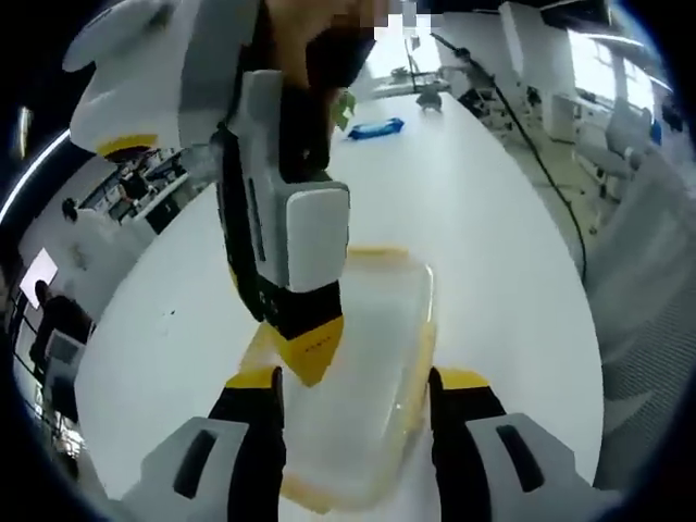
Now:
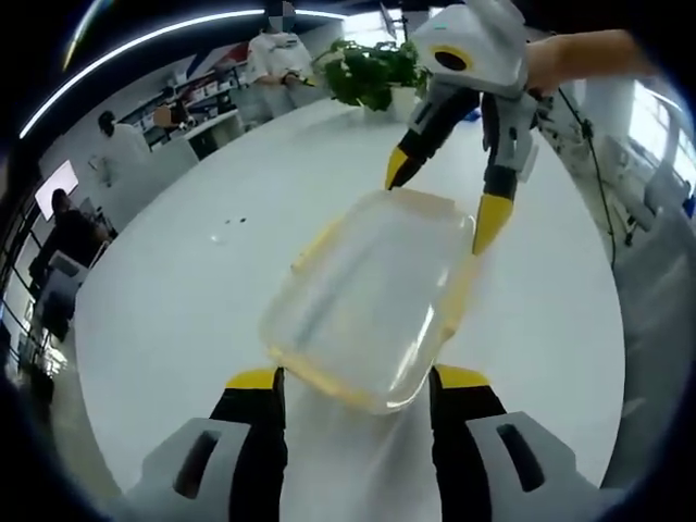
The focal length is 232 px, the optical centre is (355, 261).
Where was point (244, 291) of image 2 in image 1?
[177, 385]
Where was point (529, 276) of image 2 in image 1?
[437, 333]
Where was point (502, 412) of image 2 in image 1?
on the gripper
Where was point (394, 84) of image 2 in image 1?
hidden
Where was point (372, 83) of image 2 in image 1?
hidden
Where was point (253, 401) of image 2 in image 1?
on the gripper
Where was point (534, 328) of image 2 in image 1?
hidden
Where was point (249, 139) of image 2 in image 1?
[189, 212]
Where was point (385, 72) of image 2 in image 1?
hidden
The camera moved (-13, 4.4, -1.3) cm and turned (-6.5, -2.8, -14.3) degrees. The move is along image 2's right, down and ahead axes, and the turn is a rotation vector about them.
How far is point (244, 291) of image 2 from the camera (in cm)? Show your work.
Match in image 1: (177, 385)
Lens distortion: too large to triangulate
Depth ≈ 24.5 cm
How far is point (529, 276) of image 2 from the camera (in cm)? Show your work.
Match in image 1: (437, 333)
Lens distortion: too large to triangulate
Depth ≈ 20.8 cm
